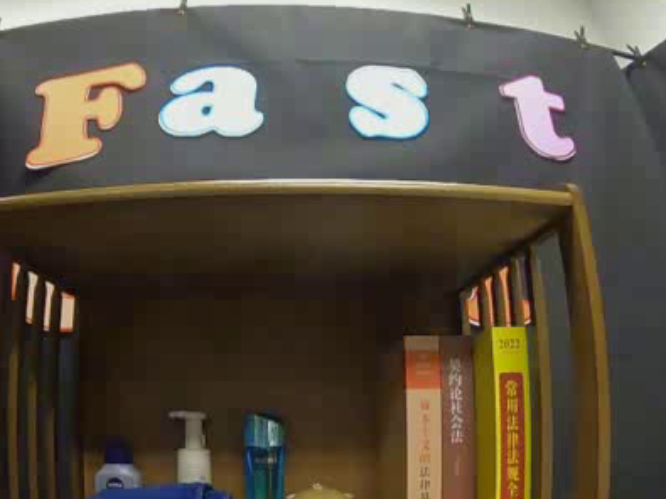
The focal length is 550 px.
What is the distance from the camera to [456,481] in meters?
0.551

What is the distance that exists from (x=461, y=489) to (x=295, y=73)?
1.242 metres

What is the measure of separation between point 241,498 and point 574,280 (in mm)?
538

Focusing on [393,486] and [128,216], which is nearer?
[128,216]

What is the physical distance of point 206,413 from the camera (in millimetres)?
724

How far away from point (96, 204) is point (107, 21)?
135.2 centimetres

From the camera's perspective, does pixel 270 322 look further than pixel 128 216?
Yes

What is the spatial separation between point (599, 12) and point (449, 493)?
6.899 ft

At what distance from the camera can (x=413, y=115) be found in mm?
1391

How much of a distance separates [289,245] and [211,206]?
13.3 cm

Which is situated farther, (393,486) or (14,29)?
(14,29)

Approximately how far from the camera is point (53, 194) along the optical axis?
459 millimetres

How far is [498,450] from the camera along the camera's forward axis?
1.678 feet

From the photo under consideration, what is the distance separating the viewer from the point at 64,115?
130.0cm

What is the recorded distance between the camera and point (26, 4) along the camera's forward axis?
1521 mm

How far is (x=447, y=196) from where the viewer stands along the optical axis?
0.492 metres

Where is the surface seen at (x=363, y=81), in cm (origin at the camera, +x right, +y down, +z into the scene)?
(8.8, -52.4, 143.0)

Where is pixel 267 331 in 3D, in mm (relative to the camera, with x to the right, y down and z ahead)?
(-94, 134, 784)

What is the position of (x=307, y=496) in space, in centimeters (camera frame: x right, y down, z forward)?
(-2.8, 35.3, 62.7)

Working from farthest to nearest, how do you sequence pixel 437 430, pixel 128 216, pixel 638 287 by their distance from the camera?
pixel 638 287, pixel 437 430, pixel 128 216

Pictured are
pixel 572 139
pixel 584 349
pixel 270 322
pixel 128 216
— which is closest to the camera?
pixel 584 349

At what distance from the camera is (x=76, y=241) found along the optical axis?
54.8 cm

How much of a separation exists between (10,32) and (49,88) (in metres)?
0.391
